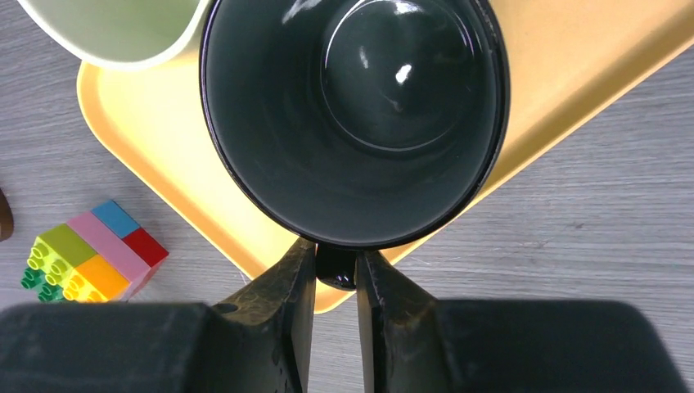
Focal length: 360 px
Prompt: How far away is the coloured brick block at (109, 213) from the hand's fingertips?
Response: 22.0 cm

